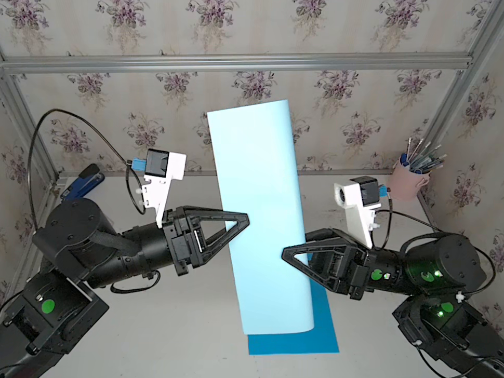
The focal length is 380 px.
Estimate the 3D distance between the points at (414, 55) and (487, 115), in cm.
23.6
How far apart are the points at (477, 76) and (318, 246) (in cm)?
84.5
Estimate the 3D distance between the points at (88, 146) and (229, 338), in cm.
72.6
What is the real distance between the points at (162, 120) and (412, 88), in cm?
71.7
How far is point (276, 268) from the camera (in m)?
0.506
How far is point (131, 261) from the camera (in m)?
0.440
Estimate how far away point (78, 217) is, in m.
0.384
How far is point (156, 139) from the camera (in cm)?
117.5
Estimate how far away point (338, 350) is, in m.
0.876
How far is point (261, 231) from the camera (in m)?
0.505
